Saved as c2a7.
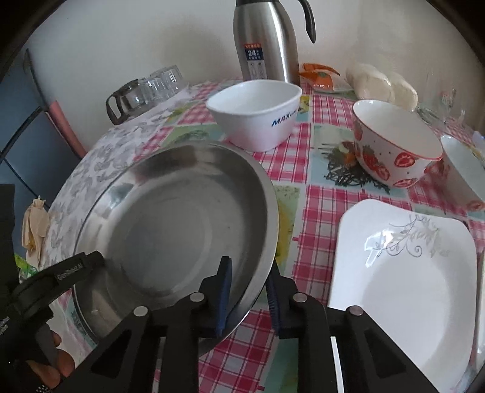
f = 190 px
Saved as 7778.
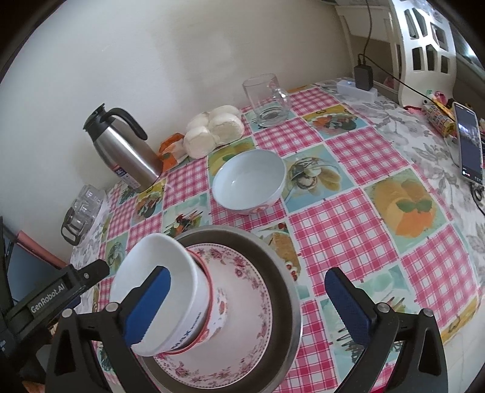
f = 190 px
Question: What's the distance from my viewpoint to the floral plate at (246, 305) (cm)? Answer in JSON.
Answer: {"value_cm": 18.8}

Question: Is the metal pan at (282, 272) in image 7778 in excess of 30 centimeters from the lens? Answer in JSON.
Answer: {"value": false}

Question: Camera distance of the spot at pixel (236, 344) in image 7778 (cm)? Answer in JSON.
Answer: {"value_cm": 16.6}

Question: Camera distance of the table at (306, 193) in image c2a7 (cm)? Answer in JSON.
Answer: {"value_cm": 17.4}

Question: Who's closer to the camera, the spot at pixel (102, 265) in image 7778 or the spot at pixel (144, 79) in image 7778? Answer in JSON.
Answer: {"value": "spot at pixel (102, 265) in image 7778"}

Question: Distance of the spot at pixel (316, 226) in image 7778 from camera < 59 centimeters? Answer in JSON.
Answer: {"value": true}

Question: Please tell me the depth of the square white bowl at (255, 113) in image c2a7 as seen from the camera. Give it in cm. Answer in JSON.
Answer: {"value_cm": 16.3}

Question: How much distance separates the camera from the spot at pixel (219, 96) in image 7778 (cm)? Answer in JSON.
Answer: {"value_cm": 51.0}

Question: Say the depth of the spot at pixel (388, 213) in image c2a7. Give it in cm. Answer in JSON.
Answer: {"value_cm": 11.8}

